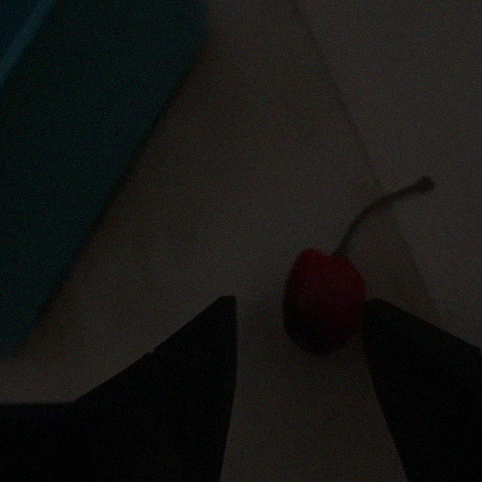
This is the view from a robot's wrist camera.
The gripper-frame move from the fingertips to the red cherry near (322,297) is 0.4 centimetres to the right, 0.9 centimetres up and 0.5 centimetres back.
